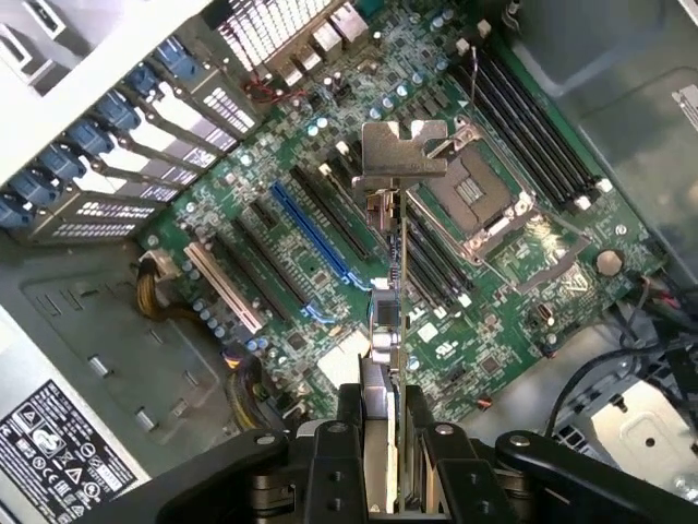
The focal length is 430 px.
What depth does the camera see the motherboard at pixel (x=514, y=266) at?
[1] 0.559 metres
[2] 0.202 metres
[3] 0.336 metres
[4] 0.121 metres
[3] 0.336 metres
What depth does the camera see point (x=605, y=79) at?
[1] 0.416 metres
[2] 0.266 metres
[2] 0.266 metres
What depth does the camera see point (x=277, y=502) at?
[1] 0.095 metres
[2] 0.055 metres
[1] 0.095 metres
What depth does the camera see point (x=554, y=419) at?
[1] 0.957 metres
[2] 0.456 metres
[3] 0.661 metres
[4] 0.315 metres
[4] 0.315 metres
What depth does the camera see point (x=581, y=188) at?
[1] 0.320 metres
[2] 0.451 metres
[1] 0.320 metres
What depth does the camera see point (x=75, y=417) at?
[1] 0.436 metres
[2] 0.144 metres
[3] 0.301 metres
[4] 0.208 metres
[4] 0.208 metres
